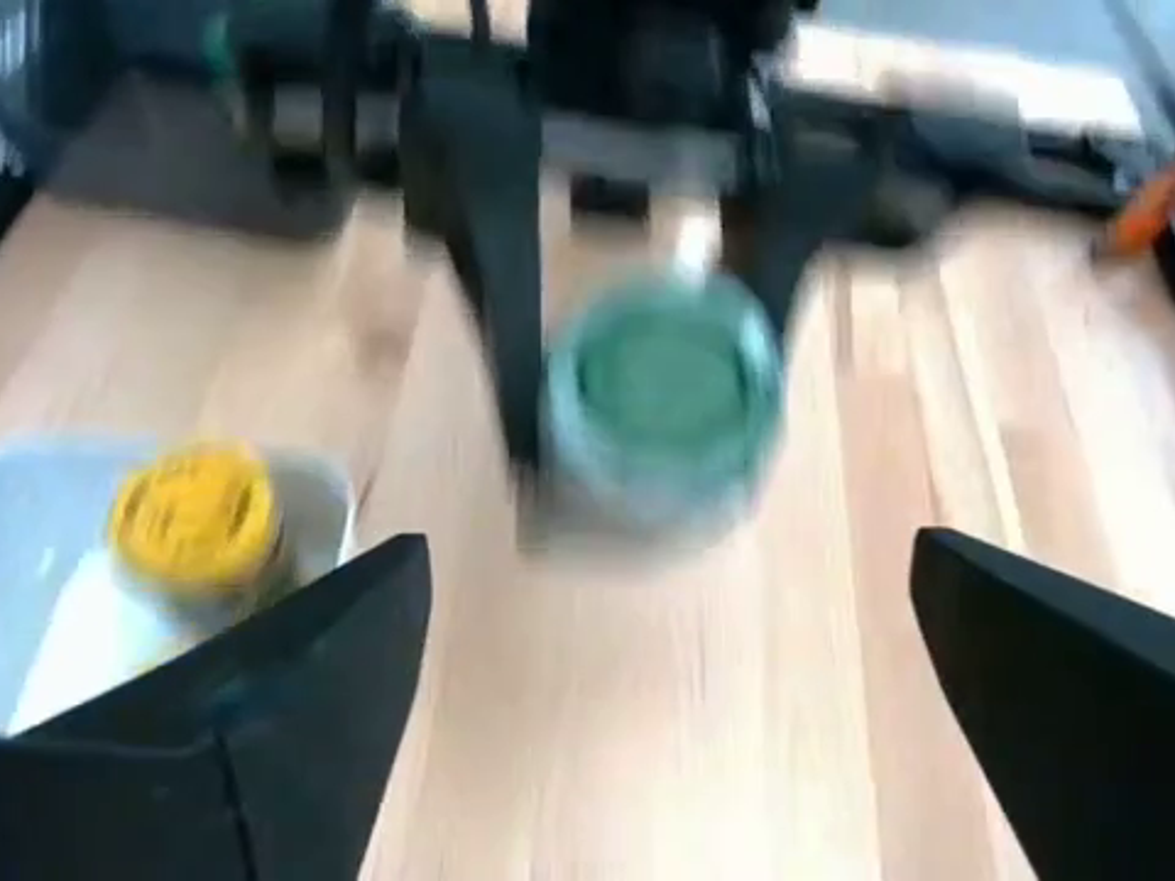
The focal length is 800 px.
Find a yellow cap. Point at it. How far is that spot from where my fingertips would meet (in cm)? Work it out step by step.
Where the fingertips would meet: pixel (660, 573), depth ≈ 10.9 cm
Yellow cap: pixel (199, 517), depth ≈ 24.3 cm
Forward = object depth - fingertip depth = 24.3 - 10.9 = 13.4 cm
Right of the fingertips ≈ -12.8 cm
Down from the fingertips ≈ 0.6 cm
Distance = √(forward² + right² + down²) = √(13.4² + (-12.8)² + 0.6²) = 18.5 cm
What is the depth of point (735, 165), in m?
0.192
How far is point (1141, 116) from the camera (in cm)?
63.3
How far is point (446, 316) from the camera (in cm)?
44.1
